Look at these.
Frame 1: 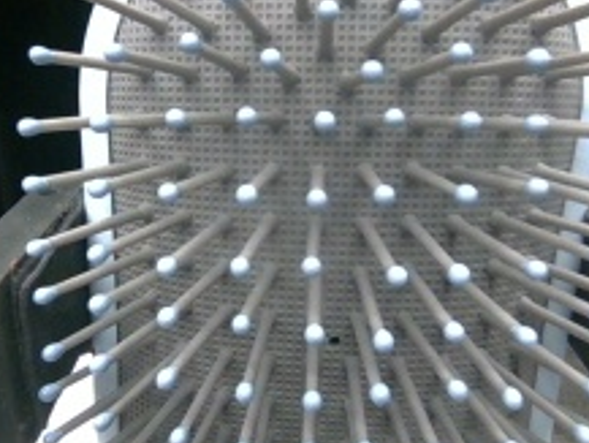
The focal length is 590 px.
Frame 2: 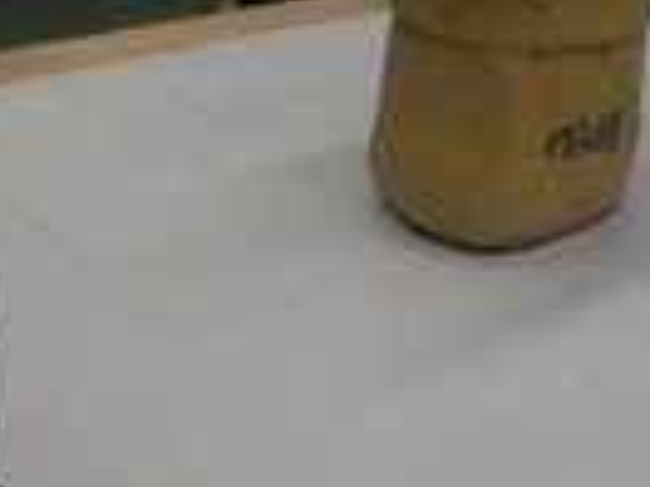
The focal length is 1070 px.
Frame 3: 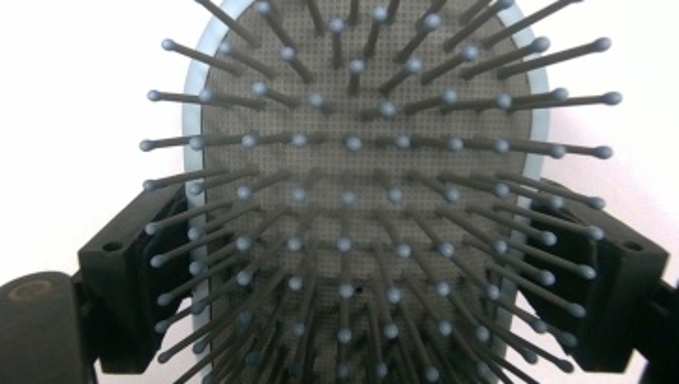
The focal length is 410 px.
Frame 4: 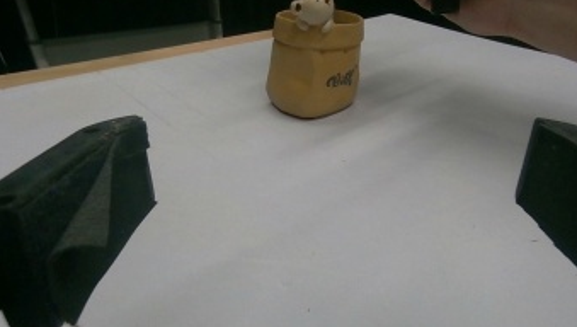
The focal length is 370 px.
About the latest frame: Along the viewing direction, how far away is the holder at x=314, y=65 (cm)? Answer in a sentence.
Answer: The holder at x=314, y=65 appears at a camera distance of 29 centimeters.
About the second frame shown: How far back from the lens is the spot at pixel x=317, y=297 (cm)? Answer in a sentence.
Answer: Looking through the camera, the spot at pixel x=317, y=297 is about 29 centimeters away.
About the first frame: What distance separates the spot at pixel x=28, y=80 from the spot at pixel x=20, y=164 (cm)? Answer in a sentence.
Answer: A string stretched from the spot at pixel x=28, y=80 to the spot at pixel x=20, y=164 would measure 19 centimeters.
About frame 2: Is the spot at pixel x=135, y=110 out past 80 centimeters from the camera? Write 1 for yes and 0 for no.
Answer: 0
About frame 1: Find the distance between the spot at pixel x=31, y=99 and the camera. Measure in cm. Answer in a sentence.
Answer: The spot at pixel x=31, y=99 appears at a camera distance of 129 centimeters.
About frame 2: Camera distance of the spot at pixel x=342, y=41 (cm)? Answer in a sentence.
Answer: From the lens, the spot at pixel x=342, y=41 is about 51 centimeters away.
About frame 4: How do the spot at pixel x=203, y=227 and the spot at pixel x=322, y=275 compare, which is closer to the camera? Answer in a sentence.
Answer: Looking at the spot at pixel x=203, y=227 and the spot at pixel x=322, y=275, what sits nearer the lens is the spot at pixel x=322, y=275.
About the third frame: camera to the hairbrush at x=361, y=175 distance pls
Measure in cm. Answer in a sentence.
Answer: Looking through the camera, the hairbrush at x=361, y=175 is about 8 centimeters away.
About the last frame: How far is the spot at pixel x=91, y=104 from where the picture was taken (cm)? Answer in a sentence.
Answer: The depth of the spot at pixel x=91, y=104 is 34 centimeters.
